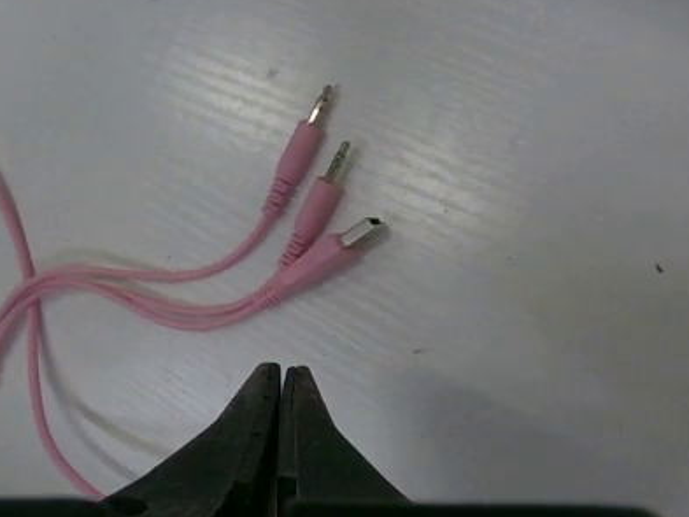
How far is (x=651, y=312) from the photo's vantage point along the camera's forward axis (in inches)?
8.28

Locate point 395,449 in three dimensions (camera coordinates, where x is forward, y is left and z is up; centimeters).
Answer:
(23.0, -1.7, -6.4)

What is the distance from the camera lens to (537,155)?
0.719 ft

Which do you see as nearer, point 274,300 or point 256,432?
point 256,432

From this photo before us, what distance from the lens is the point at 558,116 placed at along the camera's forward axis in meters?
0.22

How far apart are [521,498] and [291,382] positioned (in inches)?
4.90

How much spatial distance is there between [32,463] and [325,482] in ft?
0.75

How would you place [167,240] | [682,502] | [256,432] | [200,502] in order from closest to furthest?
[200,502]
[256,432]
[682,502]
[167,240]

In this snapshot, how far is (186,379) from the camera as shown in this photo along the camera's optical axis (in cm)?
25.0

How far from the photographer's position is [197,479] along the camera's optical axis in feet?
0.27

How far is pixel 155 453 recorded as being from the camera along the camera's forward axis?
0.25m

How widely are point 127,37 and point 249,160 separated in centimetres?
6.9

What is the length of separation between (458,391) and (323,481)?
14.8 centimetres

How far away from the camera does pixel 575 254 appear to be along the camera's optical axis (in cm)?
21.6

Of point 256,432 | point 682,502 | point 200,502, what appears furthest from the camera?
point 682,502

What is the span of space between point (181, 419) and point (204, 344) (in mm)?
30

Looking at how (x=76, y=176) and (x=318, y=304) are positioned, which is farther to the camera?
(x=76, y=176)

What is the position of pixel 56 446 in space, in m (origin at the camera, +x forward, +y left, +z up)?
(0.265, 0.115, -0.075)

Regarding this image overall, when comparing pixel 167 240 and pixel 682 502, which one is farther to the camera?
pixel 167 240

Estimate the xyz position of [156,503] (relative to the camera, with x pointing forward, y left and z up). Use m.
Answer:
(0.073, 0.021, -0.027)

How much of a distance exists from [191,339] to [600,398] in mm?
140

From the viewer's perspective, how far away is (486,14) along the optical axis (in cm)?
22.3

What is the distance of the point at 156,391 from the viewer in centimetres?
25.3
